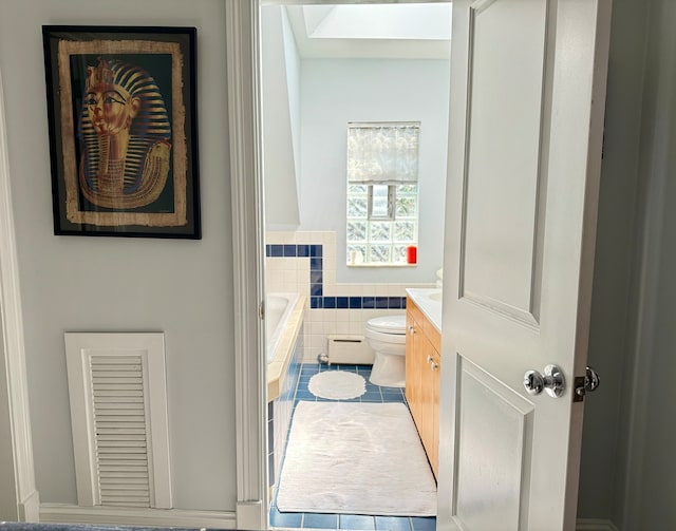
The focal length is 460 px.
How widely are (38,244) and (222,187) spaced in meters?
0.72

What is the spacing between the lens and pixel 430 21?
132 inches

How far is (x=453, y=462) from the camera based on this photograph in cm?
163

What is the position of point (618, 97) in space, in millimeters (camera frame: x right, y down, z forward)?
(962, -576, 1596)

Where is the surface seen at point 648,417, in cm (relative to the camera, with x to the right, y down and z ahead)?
(105, 52, 158)

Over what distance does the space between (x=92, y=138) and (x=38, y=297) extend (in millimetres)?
627

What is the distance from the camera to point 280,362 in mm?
2379

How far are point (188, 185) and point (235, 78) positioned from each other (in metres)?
0.40

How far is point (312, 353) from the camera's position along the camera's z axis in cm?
411

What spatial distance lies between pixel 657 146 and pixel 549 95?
2.30ft

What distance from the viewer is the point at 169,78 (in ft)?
5.25

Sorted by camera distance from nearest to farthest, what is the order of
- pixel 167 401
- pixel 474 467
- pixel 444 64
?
pixel 474 467 → pixel 167 401 → pixel 444 64

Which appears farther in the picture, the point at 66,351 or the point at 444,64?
the point at 444,64

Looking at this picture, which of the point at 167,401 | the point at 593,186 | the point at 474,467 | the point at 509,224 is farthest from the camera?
the point at 167,401

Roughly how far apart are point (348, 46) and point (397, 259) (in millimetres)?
1790

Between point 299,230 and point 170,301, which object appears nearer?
point 170,301

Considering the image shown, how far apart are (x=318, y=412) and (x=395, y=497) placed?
98cm

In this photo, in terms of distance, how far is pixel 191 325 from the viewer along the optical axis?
174 centimetres

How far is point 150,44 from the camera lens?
159 centimetres

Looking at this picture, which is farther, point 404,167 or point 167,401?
point 404,167

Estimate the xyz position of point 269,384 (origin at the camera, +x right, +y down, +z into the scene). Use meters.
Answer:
(-0.30, 0.53, 2.07)

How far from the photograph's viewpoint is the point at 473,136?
145 cm

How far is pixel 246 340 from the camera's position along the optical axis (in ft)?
5.63
